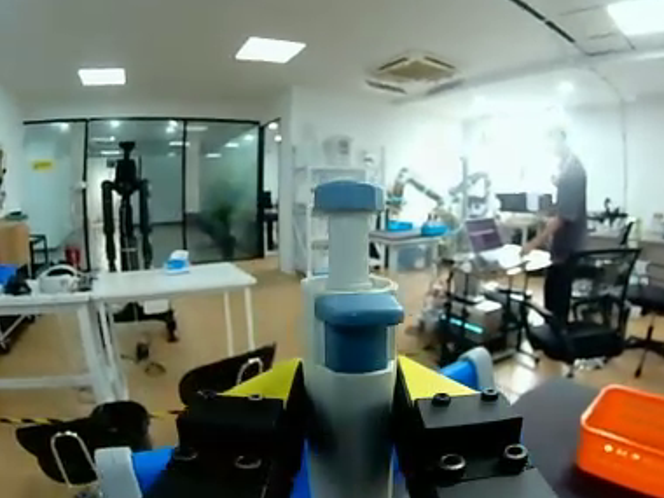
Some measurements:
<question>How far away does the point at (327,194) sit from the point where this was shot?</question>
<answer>89 mm</answer>
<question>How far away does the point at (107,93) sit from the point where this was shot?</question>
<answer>4253 mm</answer>
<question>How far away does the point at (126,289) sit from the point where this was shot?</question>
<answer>1523 mm</answer>
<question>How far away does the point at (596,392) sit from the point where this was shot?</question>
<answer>589 mm</answer>
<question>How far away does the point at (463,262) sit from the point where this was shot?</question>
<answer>2037 mm</answer>
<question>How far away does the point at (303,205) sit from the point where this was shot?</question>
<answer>4807 mm</answer>
